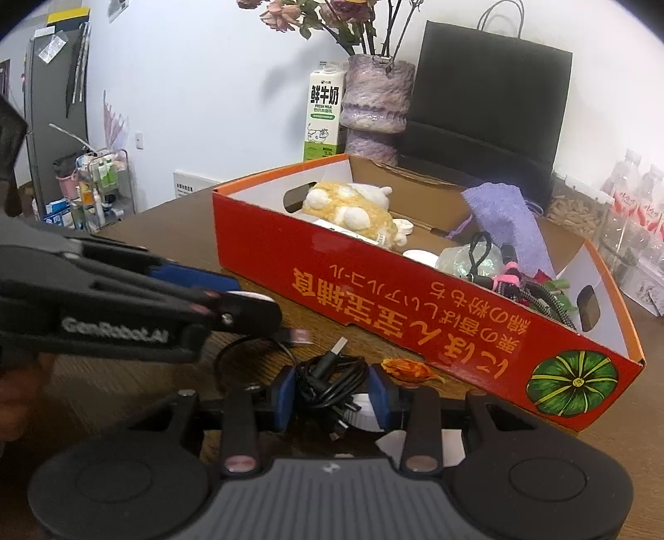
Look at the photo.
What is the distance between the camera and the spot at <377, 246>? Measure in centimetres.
about 16.8 cm
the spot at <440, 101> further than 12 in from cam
yep
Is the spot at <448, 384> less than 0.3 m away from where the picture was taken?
yep
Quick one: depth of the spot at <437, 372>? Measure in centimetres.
about 19.0 cm
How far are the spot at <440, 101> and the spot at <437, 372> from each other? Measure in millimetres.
about 442 mm
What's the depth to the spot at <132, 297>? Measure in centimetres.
about 7.9 cm
